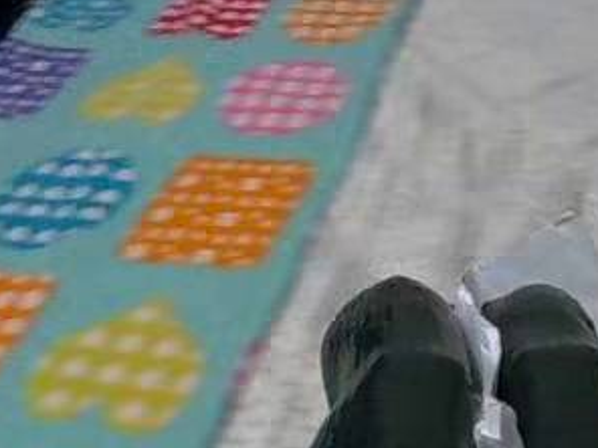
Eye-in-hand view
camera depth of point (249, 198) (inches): 28.3
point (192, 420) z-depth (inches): 21.7
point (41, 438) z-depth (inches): 22.2
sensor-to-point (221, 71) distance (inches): 34.8
